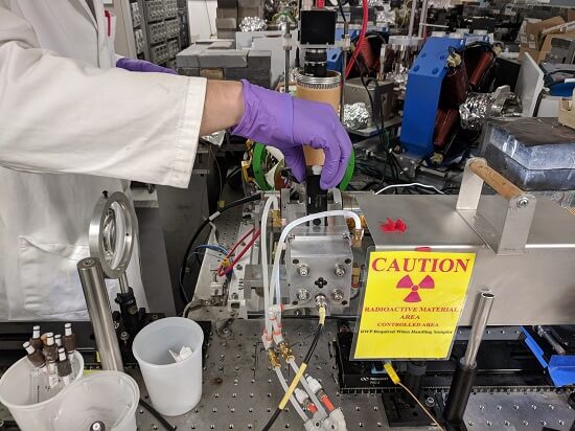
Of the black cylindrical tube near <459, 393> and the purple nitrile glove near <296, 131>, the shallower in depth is the black cylindrical tube.
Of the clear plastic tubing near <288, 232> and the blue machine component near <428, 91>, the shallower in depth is the clear plastic tubing.
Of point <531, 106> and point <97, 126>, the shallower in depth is point <97, 126>.
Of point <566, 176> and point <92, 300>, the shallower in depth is point <92, 300>.
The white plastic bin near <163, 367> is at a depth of 0.60 m.
